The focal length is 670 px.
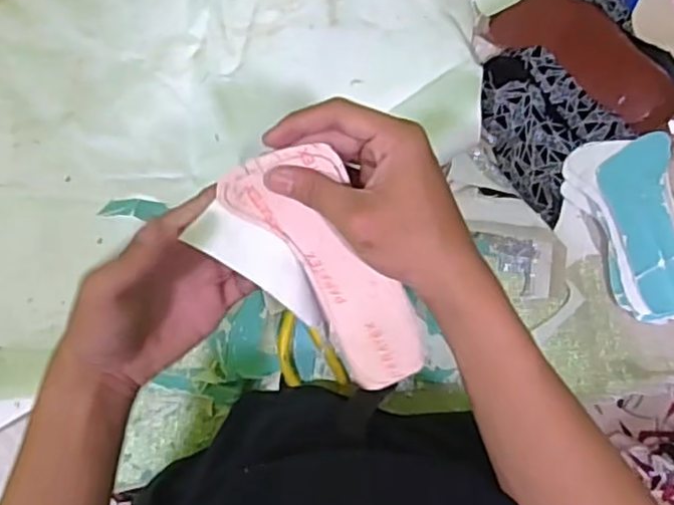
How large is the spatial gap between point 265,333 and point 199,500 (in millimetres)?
229

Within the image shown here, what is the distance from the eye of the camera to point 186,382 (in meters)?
0.651

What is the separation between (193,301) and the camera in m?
0.426

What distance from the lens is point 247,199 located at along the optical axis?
0.395 metres

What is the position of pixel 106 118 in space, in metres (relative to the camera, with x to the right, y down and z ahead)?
(-0.236, -0.137, 0.677)

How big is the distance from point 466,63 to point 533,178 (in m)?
0.131

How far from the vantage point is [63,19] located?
679 mm

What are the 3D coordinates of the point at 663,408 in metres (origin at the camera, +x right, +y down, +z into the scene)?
(0.672, 0.320, 1.401)

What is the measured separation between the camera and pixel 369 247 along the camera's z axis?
375 millimetres

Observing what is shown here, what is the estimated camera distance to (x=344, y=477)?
14.89 inches

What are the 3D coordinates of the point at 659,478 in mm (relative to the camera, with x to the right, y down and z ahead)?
(652, 457, 1378)

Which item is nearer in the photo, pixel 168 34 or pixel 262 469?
pixel 262 469

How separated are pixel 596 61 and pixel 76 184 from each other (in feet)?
1.727

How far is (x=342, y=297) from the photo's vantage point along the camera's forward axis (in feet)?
1.371

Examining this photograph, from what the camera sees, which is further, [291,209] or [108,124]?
[108,124]

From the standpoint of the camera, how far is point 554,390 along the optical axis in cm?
38.1

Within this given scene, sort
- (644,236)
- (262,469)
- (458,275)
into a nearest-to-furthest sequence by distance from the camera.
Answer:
(458,275)
(262,469)
(644,236)

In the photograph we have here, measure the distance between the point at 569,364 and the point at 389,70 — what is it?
0.342 meters

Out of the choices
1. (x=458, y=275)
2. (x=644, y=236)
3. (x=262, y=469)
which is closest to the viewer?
(x=458, y=275)

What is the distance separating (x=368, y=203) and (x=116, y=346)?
0.167 metres

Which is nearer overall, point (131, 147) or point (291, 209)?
point (291, 209)

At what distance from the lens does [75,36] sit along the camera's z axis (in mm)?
679

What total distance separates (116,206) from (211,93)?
0.487 ft
